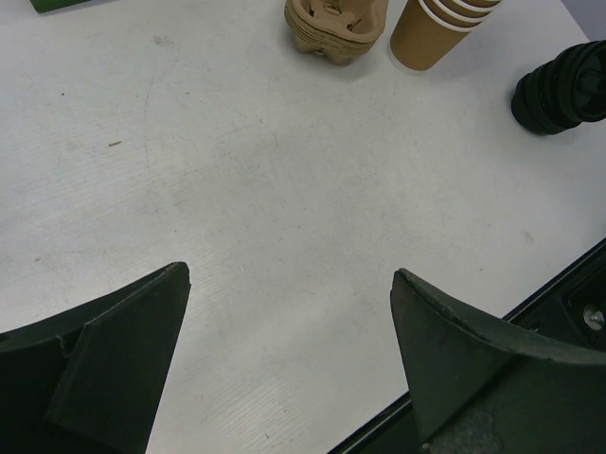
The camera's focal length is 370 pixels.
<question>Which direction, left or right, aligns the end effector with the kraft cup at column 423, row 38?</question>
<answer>Easy: right.</answer>
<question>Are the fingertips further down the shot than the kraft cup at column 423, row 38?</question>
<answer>Yes.</answer>
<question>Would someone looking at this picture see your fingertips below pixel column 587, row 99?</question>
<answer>Yes.</answer>
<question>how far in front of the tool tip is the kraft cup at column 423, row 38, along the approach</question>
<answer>Roughly 35.7 cm ahead of the tips.</answer>
